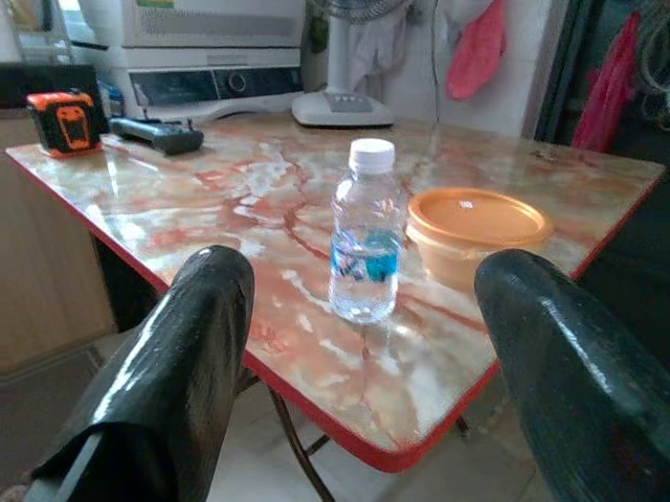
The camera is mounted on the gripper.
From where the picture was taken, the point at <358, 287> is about 318 mm away.
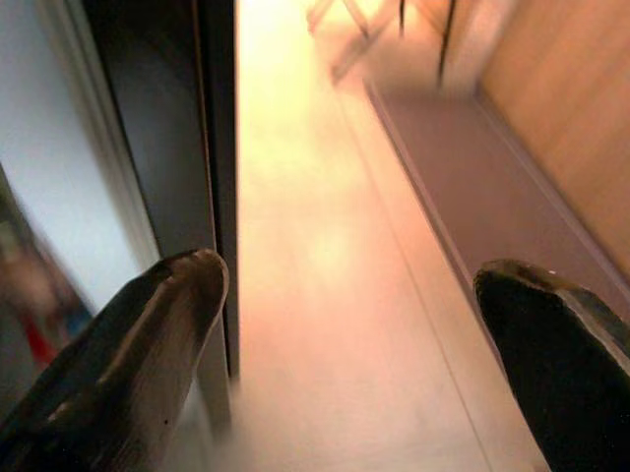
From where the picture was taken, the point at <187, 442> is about 740 mm away.
